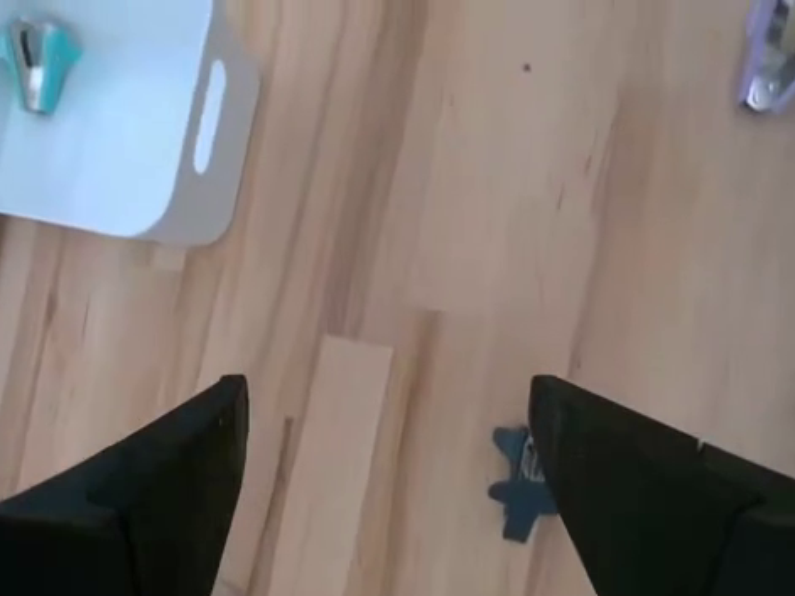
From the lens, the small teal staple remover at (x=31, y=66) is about 350 millimeters away.
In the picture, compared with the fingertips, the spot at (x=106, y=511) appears lower.
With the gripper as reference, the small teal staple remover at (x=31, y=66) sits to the left.
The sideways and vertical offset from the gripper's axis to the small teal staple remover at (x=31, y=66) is 214 millimeters left and 83 millimeters up.
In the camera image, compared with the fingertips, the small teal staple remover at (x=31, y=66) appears higher.
